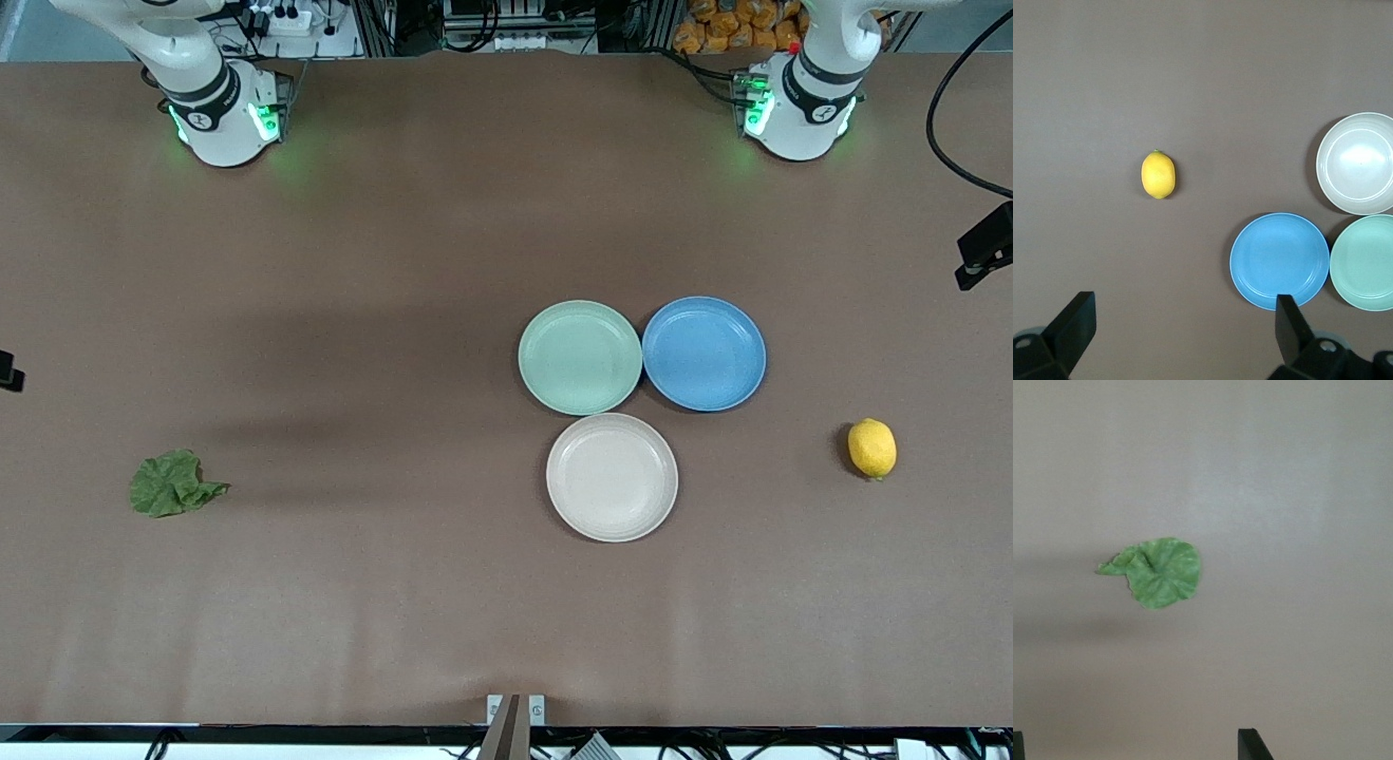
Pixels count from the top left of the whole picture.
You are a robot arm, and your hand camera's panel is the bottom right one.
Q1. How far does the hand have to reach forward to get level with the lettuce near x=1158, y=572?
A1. about 394 millimeters

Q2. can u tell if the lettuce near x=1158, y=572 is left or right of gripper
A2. right

